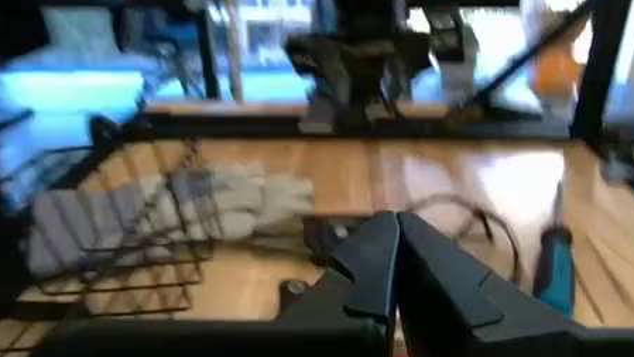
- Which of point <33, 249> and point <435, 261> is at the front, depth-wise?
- Closer: point <435, 261>
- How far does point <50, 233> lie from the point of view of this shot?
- Point <50, 233> sits about 489 mm away.
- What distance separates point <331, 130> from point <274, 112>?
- approx 131 mm
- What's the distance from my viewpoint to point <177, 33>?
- Around 3174 mm.
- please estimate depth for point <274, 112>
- I'd estimate 822 mm.
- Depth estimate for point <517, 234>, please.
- Roughly 502 mm.
